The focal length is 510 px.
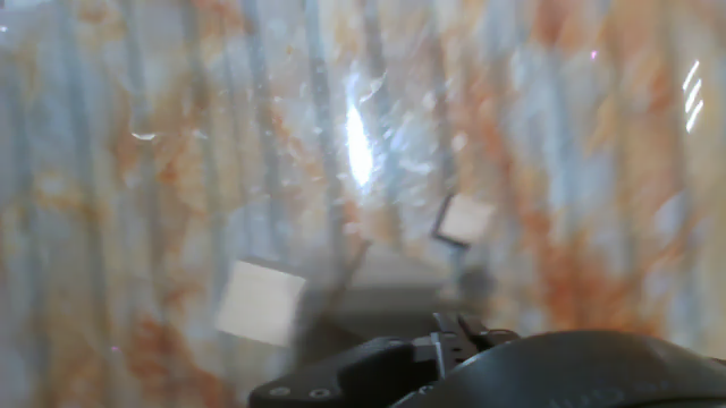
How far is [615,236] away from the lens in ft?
1.33

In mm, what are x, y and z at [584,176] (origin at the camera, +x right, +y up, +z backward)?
(168, 23, -402)

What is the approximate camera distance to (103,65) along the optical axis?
0.39 meters

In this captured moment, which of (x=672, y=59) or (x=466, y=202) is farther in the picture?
(x=672, y=59)

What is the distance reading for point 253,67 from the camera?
1.279 ft

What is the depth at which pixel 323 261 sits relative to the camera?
15.53 inches

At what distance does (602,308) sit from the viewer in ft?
1.33

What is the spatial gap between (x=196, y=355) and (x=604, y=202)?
1.101 ft

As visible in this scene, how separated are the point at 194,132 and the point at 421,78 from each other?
177mm

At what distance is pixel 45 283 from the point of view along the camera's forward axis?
0.39 m

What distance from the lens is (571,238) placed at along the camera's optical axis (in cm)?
40.3

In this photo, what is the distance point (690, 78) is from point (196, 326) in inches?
16.87

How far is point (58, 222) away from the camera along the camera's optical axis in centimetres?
38.5

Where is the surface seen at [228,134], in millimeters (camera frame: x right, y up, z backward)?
(-108, 55, -390)

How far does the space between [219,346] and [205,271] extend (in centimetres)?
5.8

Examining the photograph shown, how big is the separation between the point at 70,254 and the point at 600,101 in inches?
16.56

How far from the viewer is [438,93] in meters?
0.40

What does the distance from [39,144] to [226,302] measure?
191 millimetres

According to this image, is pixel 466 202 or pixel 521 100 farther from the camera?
pixel 521 100

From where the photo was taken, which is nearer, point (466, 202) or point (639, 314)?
point (466, 202)

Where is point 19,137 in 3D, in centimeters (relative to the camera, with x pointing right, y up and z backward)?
(-26.1, 5.1, -38.3)
